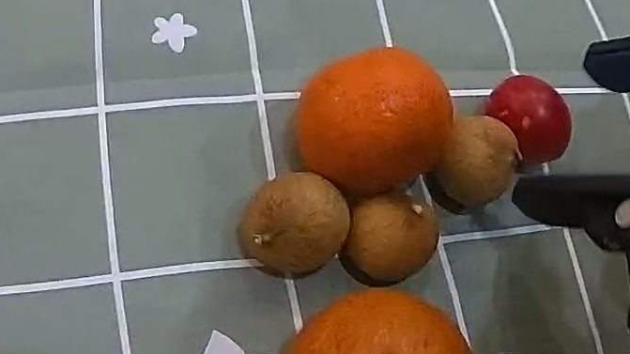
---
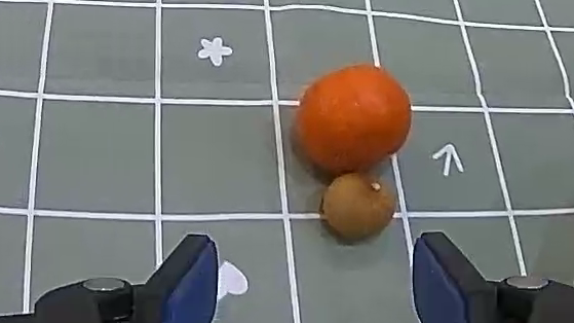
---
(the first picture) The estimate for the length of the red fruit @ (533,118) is 3.0 cm.
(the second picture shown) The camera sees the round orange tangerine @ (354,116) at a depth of 27.5 cm.
